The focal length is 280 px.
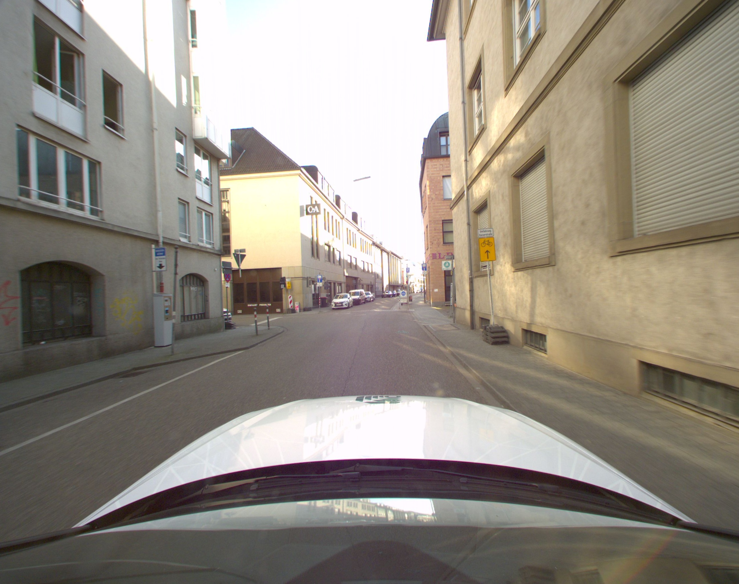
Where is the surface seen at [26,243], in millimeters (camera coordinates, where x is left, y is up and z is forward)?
(7341, 988, 5839)

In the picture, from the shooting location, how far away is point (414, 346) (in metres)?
7.65

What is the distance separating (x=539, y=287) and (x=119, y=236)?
1099 centimetres

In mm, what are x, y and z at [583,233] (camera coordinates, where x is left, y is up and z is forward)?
(-3231, 871, 4283)

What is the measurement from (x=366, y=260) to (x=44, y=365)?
4795cm

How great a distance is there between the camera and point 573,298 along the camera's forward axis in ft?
14.9

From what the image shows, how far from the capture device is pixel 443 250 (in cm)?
2354

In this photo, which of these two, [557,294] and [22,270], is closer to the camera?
[557,294]

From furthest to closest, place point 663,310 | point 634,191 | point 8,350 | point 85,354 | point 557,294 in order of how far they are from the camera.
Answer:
point 85,354 > point 8,350 > point 557,294 > point 634,191 > point 663,310

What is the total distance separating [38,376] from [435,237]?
2248cm

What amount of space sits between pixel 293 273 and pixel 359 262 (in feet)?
79.4

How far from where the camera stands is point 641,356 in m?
3.35

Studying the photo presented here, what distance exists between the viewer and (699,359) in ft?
9.00

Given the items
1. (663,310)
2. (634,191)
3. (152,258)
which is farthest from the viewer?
(152,258)

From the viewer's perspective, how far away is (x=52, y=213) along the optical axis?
6246 mm

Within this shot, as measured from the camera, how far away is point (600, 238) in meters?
3.95

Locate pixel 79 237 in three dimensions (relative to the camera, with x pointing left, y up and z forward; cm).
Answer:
(733, 130, 686)

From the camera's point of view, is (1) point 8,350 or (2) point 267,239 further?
(2) point 267,239

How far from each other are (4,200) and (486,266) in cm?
1159

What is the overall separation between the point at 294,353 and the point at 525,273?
5.81 metres

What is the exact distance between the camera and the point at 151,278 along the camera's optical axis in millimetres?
8938

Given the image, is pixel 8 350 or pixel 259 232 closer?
pixel 8 350

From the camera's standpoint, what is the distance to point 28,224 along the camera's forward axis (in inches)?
231
